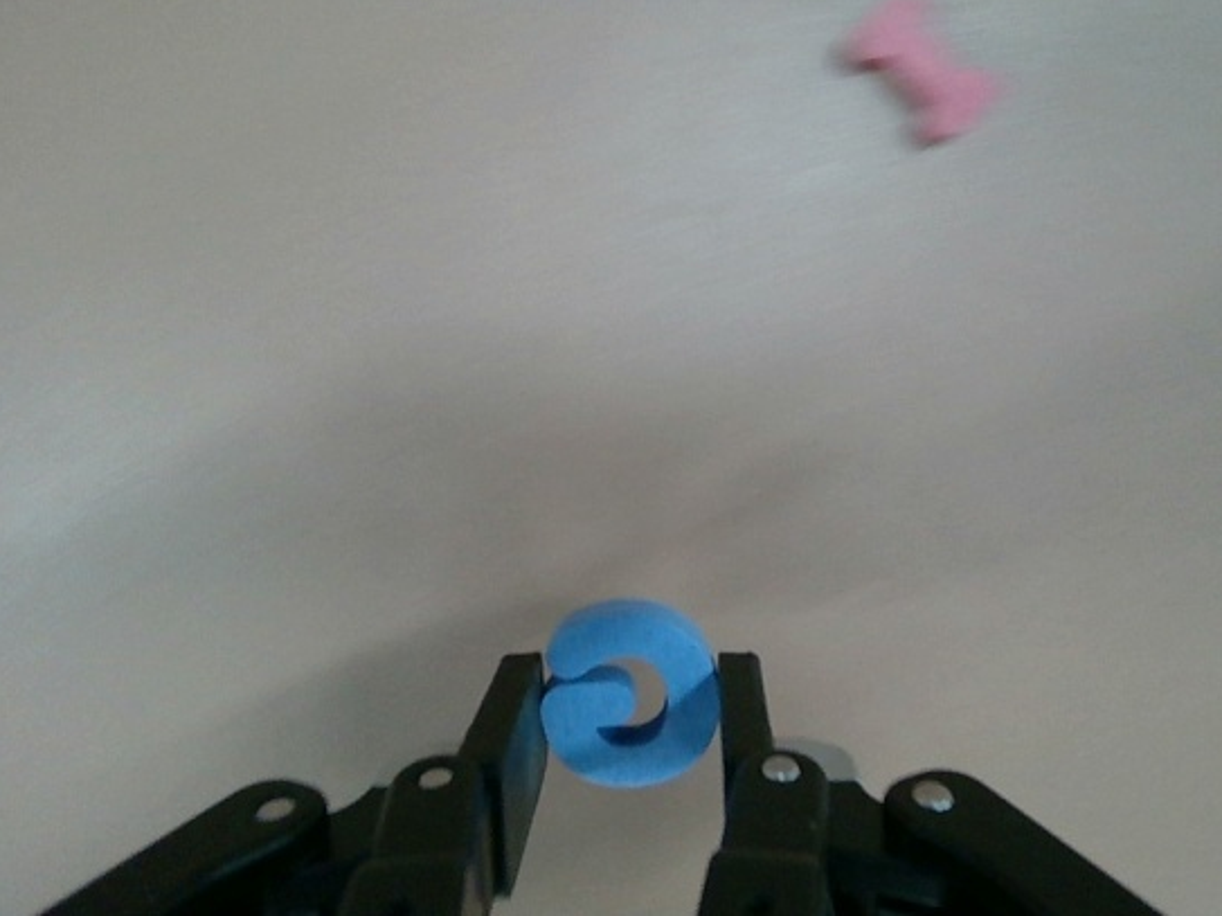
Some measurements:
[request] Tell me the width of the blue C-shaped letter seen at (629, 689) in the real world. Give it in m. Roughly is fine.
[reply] Just about 0.03 m.
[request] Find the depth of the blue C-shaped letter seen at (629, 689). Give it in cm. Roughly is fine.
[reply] Around 15 cm.
